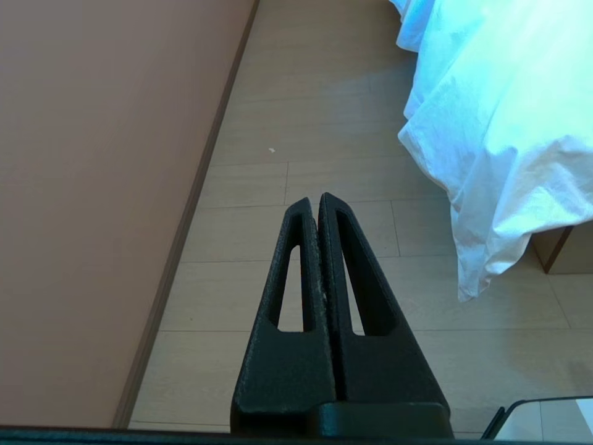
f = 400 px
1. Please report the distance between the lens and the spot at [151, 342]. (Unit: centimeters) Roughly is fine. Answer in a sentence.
Seen from the camera, the spot at [151, 342] lies at a depth of 87 cm.
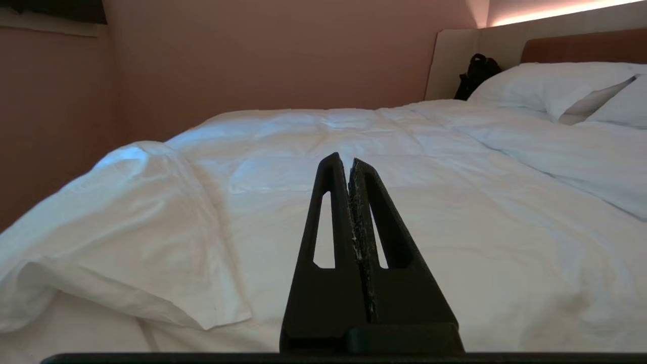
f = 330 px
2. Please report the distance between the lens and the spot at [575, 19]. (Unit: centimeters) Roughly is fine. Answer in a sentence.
Seen from the camera, the spot at [575, 19] lies at a depth of 178 cm.
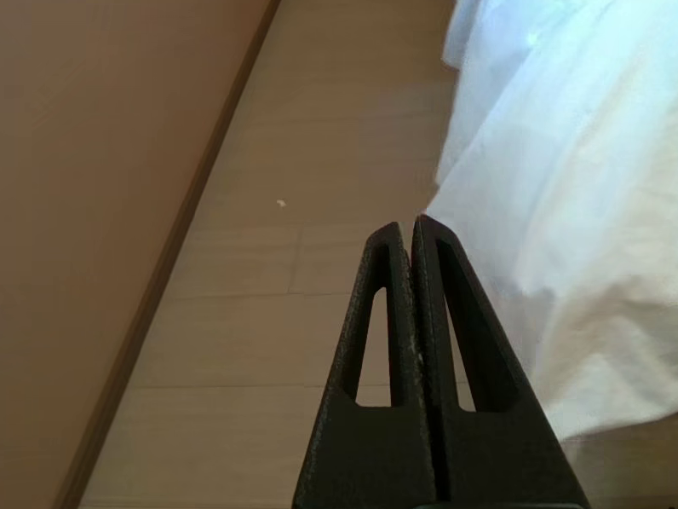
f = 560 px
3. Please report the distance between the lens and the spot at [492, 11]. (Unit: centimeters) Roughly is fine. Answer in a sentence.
Seen from the camera, the spot at [492, 11] lies at a depth of 61 cm.
